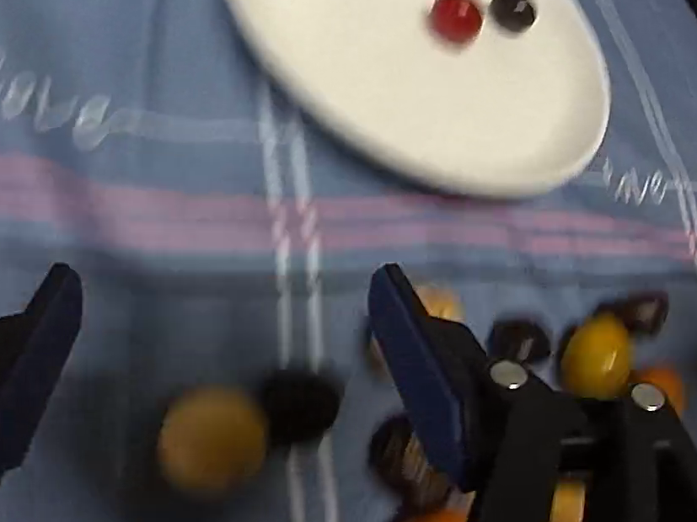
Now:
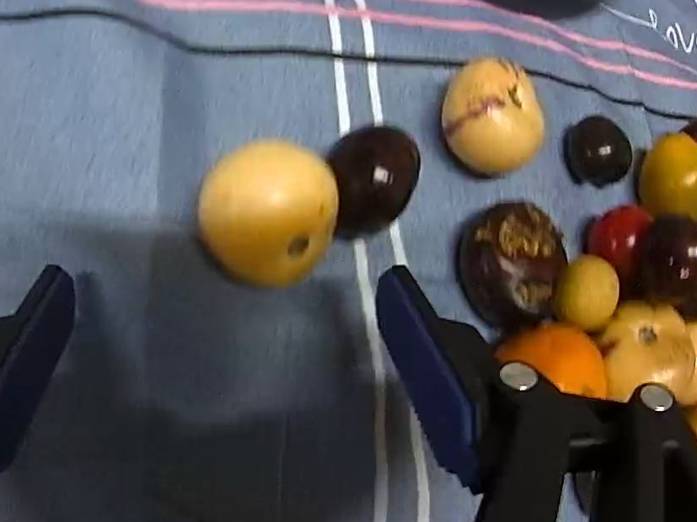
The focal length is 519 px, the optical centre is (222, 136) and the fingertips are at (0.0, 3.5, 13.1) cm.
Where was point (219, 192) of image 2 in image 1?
[170, 447]
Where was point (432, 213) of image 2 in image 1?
[354, 423]
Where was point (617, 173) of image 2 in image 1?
[541, 355]
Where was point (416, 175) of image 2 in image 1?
[340, 405]
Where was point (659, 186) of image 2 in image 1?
[577, 373]
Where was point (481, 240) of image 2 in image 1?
[390, 456]
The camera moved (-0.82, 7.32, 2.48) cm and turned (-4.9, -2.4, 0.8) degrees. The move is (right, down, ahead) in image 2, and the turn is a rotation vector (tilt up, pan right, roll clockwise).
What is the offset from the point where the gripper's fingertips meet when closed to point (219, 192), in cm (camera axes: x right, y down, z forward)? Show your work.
In image 1: (170, 447)
Lens distortion: too large to triangulate
Depth by eye: about 12.7 cm
Right of the camera = (x - centre x) * depth / focal length = (219 - 222) * 12.7 / 519 = -0.1 cm
Down from the camera = (y - centre y) * depth / focal length = (192 - 136) * 12.7 / 519 = 1.4 cm
Offset = (right, down, depth) - fingertips = (-0.1, 1.4, 12.7) - (0.0, 3.5, 13.1) = (-0.1, -2.1, -0.4) cm
Between the fingers? no
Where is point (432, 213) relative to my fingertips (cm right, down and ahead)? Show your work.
In image 1: (354, 423)
Lens distortion: too large to triangulate
Depth by eye: about 16.3 cm
Right of the camera: about 7.1 cm
Down from the camera: about 2.6 cm
Offset = (right, down, depth) - fingertips = (7.1, 2.6, 16.3) - (0.0, 3.5, 13.1) = (7.1, -0.9, 3.2) cm
Between the fingers? no
